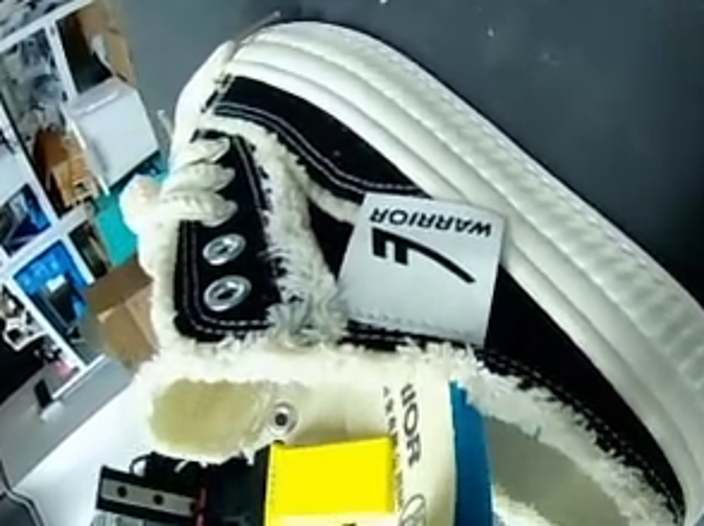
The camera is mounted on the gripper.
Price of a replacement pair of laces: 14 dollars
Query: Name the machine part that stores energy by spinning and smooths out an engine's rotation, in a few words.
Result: A flywheel
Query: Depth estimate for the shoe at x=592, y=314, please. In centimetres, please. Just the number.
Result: 9.7
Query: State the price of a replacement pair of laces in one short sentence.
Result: A replacement pair of laces costs 14 dollars.
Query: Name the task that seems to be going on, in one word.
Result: Lacing
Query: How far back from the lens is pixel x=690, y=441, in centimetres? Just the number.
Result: 8.1
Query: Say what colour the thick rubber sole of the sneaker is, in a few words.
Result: White or off-white
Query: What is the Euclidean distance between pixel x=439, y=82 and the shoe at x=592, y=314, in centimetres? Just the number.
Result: 8.4
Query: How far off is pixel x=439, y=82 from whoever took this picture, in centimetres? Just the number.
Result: 14.3
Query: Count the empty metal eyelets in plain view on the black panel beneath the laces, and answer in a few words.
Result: Two empty eyelets
